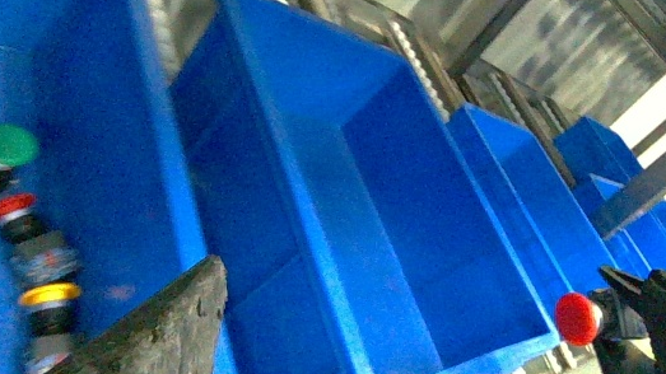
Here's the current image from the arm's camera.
Query: What's the forward offset of the red cap at <10, 204> from the fingertips along the tool axis? Roughly is fine.
Result: roughly 24 cm
Query: Sideways, where's the red cap at <10, 204> compared to the fingertips? Roughly is fine.
Result: left 29 cm
